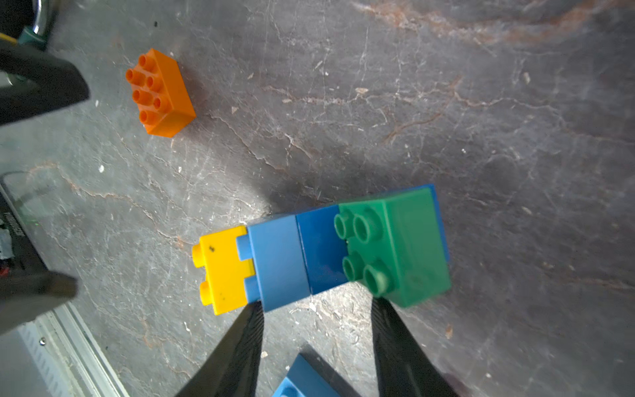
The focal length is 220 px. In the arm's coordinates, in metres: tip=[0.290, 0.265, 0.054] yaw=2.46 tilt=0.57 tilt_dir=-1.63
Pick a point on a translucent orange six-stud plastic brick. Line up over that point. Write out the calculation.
Translucent orange six-stud plastic brick: at (159, 93)
Spot straight below the gripper: (338, 280)
Error right in the image ≈ -0.126 m
Error up in the image ≈ 0.115 m
Image right, in the arm's axes = (cos(yaw), sin(yaw)) = (cos(2.46), sin(2.46)) = (-0.777, 0.630)
Image up, in the arm's axes = (-sin(yaw), cos(yaw)) = (-0.630, -0.777)
Move = error right × image right + error up × image up = -0.126 × (-0.777, 0.630) + 0.115 × (-0.630, -0.777) = (0.025, -0.169) m
New position = tip + move = (0.290, 0.265) + (0.025, -0.169) = (0.315, 0.096) m
Length of the move = √(0.025² + (-0.169)²) = 0.171 m
Lined up before the move (within 0.02 m)? 0.171 ≥ 0.02, so no
